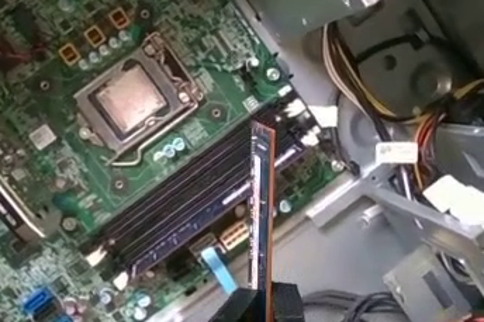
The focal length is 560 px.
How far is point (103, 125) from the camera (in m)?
0.34
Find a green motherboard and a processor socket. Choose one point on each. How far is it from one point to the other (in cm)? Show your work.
Green motherboard: pixel (102, 61), depth ≈ 34.1 cm
Processor socket: pixel (148, 92), depth ≈ 34.1 cm
Difference across the image ≈ 3.4 cm
Depth difference = 34.1 - 34.1 = 0.0 cm
Straight-line distance = √(difference across the image² + depth difference²) = √(3.4² + 0.0²) = 3.4 cm
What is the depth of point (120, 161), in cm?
34.6
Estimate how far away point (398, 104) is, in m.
0.38
